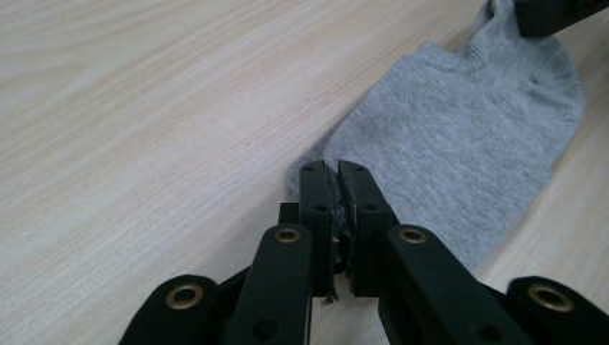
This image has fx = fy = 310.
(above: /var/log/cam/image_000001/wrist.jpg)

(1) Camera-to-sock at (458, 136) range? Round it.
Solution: 13 cm
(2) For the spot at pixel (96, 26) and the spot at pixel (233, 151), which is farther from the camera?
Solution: the spot at pixel (96, 26)
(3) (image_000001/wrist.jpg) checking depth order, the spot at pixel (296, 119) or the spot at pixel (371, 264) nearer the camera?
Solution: the spot at pixel (371, 264)
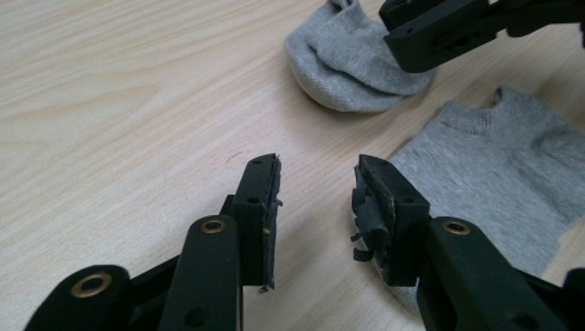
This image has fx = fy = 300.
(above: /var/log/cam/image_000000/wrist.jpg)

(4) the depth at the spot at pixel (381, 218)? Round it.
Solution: 8 cm
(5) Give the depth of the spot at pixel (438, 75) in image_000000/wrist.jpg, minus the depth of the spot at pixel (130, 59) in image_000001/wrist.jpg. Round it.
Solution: 3 cm
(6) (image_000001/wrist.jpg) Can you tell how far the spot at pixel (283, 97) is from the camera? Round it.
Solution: 16 cm
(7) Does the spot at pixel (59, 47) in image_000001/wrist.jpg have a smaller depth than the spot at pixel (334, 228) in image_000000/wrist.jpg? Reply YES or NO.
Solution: NO
